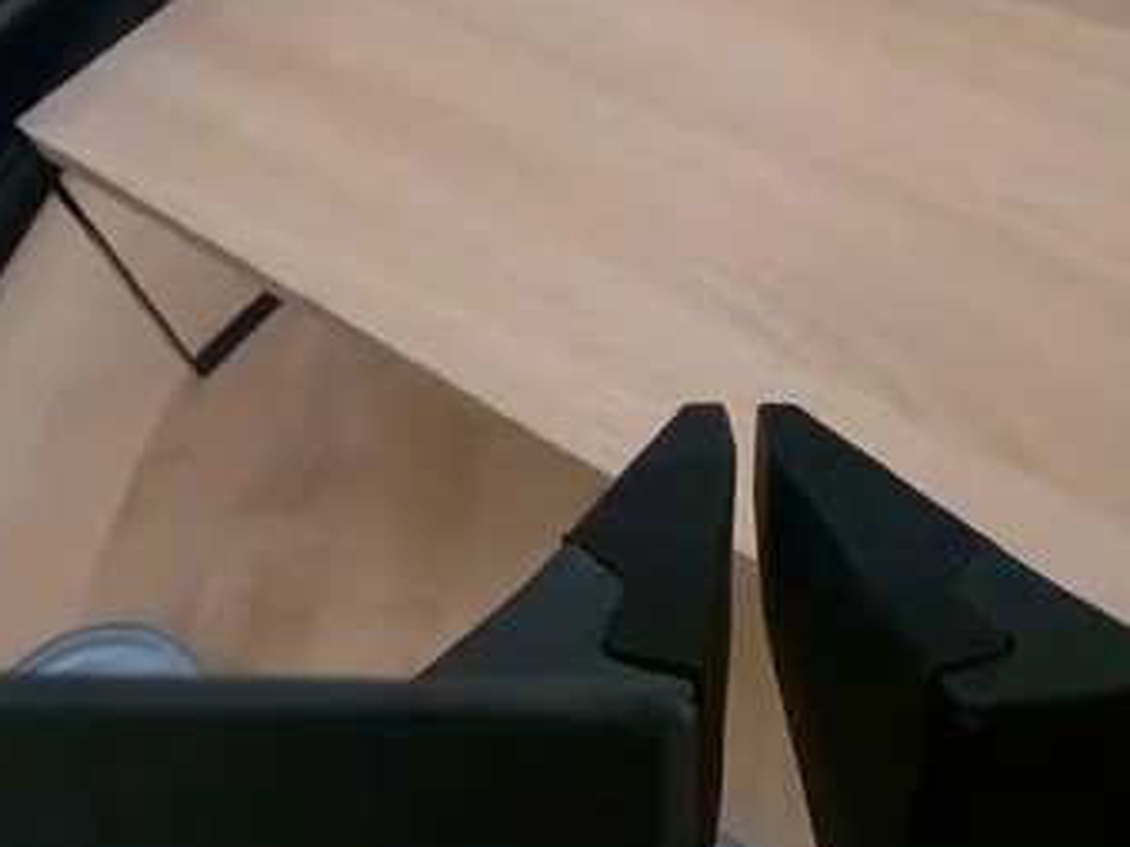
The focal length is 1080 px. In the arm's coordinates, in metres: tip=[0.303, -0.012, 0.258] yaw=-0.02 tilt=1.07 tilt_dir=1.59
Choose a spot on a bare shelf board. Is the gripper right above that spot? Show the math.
Bare shelf board: at (855, 171)
Going straight down, the gripper lands at: (741, 811)
Gap right in the image ~ 0.041 m
Gap up in the image ~ 0.159 m
Image right, in the arm's axes = (cos(yaw), sin(yaw)) = (cos(-0.02), sin(-0.02)) = (1.000, -0.020)
Image up, in the arm's axes = (-sin(yaw), cos(yaw)) = (0.020, 1.000)
Move = gap right * image right + gap up * image up = 0.041 * (1.000, -0.020) + 0.159 * (0.020, 1.000) = (0.044, 0.158) m
New position = tip + move = (0.303, -0.012) + (0.044, 0.158) = (0.347, 0.146) m
Distance to move = sqrt(0.044**2 + 0.158**2) = 0.164 m
Lined up (within 0.02 m)? 0.164 >= 0.02, so no
